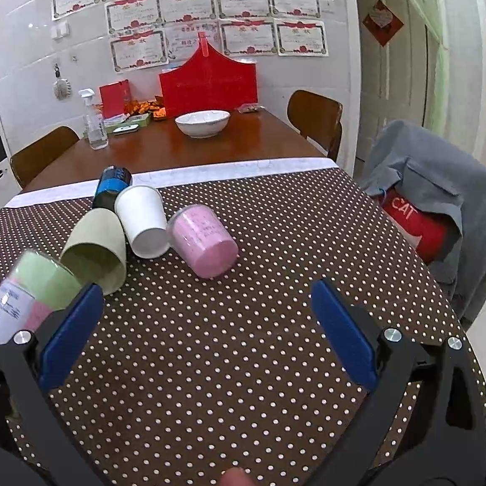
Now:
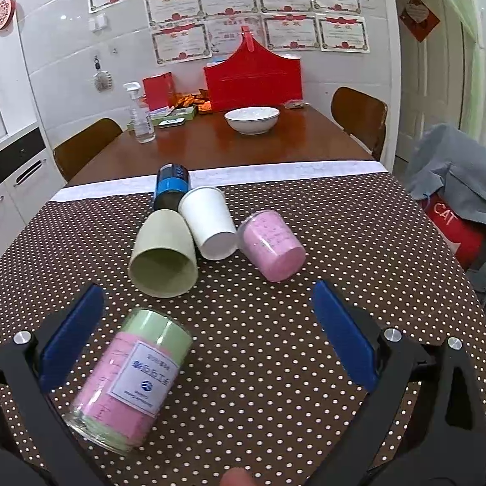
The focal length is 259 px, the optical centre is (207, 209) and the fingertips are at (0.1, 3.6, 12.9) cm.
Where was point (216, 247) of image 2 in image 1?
[147, 244]
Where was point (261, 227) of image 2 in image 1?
[190, 221]
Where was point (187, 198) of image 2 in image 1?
[122, 197]
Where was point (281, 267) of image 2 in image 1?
[210, 261]
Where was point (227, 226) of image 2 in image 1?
[159, 222]
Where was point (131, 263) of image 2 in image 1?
[61, 260]
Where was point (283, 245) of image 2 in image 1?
[211, 239]
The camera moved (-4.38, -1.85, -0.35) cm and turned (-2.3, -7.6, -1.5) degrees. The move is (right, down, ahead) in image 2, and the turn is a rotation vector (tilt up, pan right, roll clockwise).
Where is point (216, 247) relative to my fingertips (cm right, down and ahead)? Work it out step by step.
Match in image 1: (147, 244)
Lens distortion: small
Corrected for the turn = (147, 244) rotated by (2.3, 7.6, 1.5) degrees = (182, 232)
Shift in x = 182 - 216 = -34 px
Pixels from centre = 182 - 207 = -25 px
Depth = (focal length * move right - pixels from centre * move ahead) / shift = (259 * (-4.38) - (-25) * (-0.35)) / (-34) = (-1134.42 - 8.75) / (-34) = -1143.17 / (-34) = 33.6 cm
Right of the camera = (x - centre x) * depth / focal length = (216 - 207) * 33.6 / 259 = 1.2 cm
Down from the camera = (y - centre y) * depth / focal length = (247 - 209) * 33.6 / 259 = 4.9 cm
From the fingertips = (right, down, depth) - fingertips = (1.2, 4.9, 33.6) - (0.1, 3.6, 12.9) = (1.1, 1.3, 20.7) cm
Between the fingers? no
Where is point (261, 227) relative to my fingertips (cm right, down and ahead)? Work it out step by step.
Match in image 1: (190, 221)
Lens distortion: small
Corrected for the turn = (190, 221) rotated by (2.3, 7.6, 1.5) degrees = (224, 211)
Shift in x = 224 - 261 = -37 px
Pixels from centre = 224 - 207 = 17 px
Depth = (focal length * move right - pixels from centre * move ahead) / shift = (259 * (-4.38) - 17 * (-0.35)) / (-37) = (-1134.42 - (-5.95)) / (-37) = -1128.47 / (-37) = 30.5 cm
Right of the camera = (x - centre x) * depth / focal length = (261 - 207) * 30.5 / 259 = 6.4 cm
Down from the camera = (y - centre y) * depth / focal length = (227 - 209) * 30.5 / 259 = 2.1 cm
From the fingertips = (right, down, depth) - fingertips = (6.4, 2.1, 30.5) - (0.1, 3.6, 12.9) = (6.3, -1.5, 17.6) cm
Between the fingers? no
